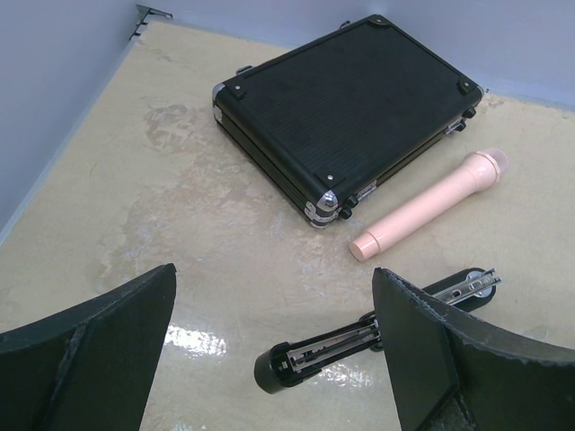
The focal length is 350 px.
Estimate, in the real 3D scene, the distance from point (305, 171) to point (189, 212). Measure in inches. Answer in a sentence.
They're about 5 inches apart.
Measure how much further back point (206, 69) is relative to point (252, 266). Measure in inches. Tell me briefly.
5 inches farther.
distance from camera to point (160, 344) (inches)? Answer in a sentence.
Its depth is about 5 inches.
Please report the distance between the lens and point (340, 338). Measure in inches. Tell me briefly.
Looks like 11 inches.
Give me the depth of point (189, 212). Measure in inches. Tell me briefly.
Around 15 inches.
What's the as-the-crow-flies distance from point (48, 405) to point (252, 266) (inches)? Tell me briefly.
roughly 12 inches
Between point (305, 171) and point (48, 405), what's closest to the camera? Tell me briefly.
Looks like point (48, 405).
